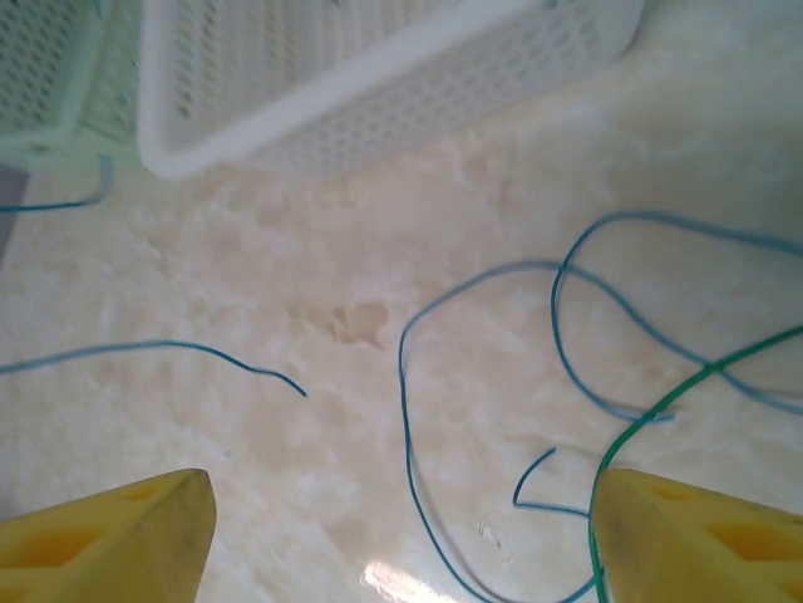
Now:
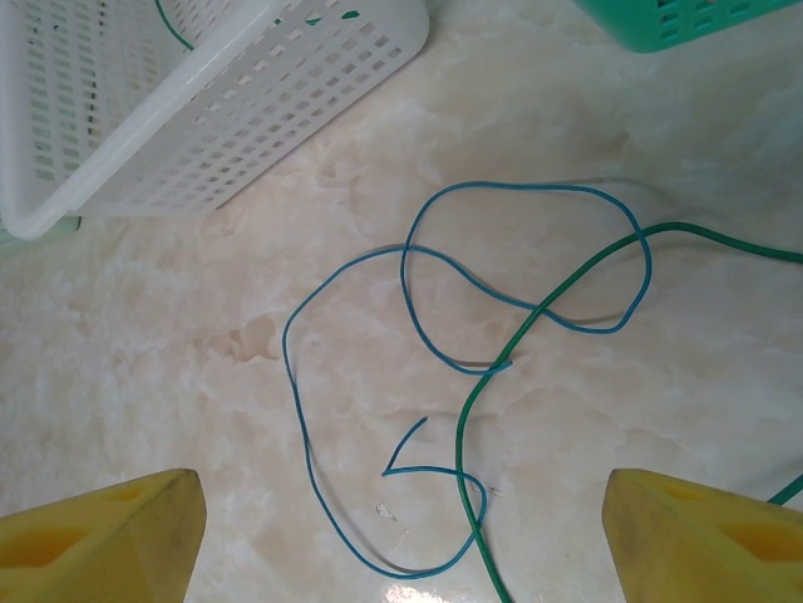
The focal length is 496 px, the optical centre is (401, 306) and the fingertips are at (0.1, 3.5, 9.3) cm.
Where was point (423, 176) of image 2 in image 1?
[593, 193]
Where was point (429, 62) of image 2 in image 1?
[621, 71]
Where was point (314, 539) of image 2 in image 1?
[401, 543]
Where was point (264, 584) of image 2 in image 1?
[334, 574]
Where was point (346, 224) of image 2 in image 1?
[492, 225]
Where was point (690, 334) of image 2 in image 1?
out of view
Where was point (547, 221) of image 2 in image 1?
[740, 275]
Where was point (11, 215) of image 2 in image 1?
[151, 147]
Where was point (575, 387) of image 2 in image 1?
[742, 458]
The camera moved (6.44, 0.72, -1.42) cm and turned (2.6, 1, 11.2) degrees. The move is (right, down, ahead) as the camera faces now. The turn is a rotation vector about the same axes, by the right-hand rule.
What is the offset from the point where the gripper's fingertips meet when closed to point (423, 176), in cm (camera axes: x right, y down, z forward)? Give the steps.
Match in image 1: (593, 193)
Lens distortion: small
Corrected for the turn = (593, 193) rotated by (-2.6, -1, -11.2) degrees = (558, 183)
Parallax in x = 558 − 423 = 135 px
Pixels from centre = 558 − 401 = 157 px
Depth = (focal length × move right − pixels from centre × move ahead) ÷ parallax = (496 × 6.44 − 157 × (-1.42)) ÷ 135 = (3194.24 − (-222.94)) ÷ 135 = 3417.18 ÷ 135 = 25.3 cm
Right of the camera = (x − centre x) × depth ÷ focal length = (423 − 401) × 25.3 ÷ 496 = 1.1 cm
Down from the camera = (y − centre y) × depth ÷ focal length = (176 − 306) × 25.3 ÷ 496 = -6.6 cm
Offset = (right, down, depth) − fingertips = (1.1, -6.6, 25.3) − (0.1, 3.5, 9.3) = (1.0, -10.1, 16.0) cm
Would the fingertips close on that exact spot? no
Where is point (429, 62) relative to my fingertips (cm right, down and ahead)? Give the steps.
Match in image 1: (621, 71)
Lens distortion: small
Corrected for the turn = (621, 71) rotated by (-2.6, -1, -11.2) degrees = (560, 63)
Parallax in x = 560 − 429 = 131 px
Pixels from centre = 560 − 401 = 159 px
Depth = (focal length × move right − pixels from centre × move ahead) ÷ parallax = (496 × 6.44 − 159 × (-1.42)) ÷ 131 = (3194.24 − (-225.78)) ÷ 131 = 3420.02 ÷ 131 = 26.1 cm
Right of the camera ≈ 1.5 cm
Down from the camera ≈ -13.0 cm
Offset = (right, down, depth) − fingertips = (1.5, -13.0, 26.1) − (0.1, 3.5, 9.3) = (1.4, -16.5, 16.8) cm
Would the fingertips close on that exact spot? no
